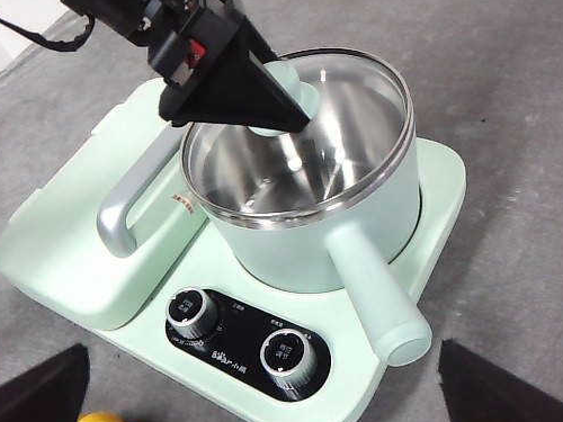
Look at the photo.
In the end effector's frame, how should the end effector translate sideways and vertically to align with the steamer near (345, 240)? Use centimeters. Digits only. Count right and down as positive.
[4.7, 3.7]
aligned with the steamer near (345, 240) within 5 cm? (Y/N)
N.
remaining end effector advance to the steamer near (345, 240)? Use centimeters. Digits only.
17.3
